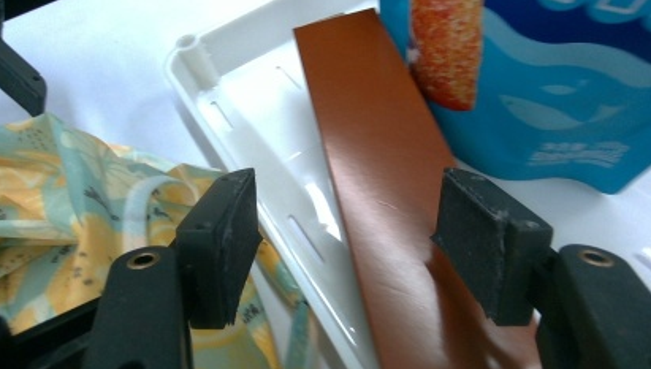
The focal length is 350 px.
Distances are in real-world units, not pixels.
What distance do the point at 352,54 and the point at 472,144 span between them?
0.262ft

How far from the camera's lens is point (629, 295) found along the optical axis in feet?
0.184

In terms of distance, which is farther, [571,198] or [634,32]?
[571,198]

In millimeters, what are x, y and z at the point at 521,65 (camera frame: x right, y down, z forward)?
(76, -46, 131)

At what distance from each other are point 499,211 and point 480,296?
0.022m

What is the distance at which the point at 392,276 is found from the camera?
115 mm

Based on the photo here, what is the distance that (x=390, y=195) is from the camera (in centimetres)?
14.2

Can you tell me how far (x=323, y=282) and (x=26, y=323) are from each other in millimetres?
161

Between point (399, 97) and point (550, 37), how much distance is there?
66 mm

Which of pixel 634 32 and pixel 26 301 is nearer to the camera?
pixel 634 32

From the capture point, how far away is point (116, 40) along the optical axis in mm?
321

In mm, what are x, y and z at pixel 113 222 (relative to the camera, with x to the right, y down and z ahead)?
(-74, 13, 119)

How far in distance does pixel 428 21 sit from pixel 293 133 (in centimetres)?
10.5

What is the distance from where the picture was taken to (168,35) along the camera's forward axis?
1.023 ft

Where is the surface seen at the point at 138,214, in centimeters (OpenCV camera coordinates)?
(-6.9, 1.1, 12.8)

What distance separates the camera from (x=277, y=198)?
7.85 inches

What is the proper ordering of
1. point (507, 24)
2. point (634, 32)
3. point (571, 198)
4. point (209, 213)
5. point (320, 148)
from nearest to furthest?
1. point (209, 213)
2. point (634, 32)
3. point (507, 24)
4. point (571, 198)
5. point (320, 148)

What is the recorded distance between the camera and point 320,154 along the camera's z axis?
21.1cm

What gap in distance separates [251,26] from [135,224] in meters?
0.181

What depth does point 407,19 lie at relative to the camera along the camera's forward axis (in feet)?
0.574

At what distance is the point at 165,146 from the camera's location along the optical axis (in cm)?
23.8

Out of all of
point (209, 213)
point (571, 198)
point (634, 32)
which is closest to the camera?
point (209, 213)

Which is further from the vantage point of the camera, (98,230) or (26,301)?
(26,301)
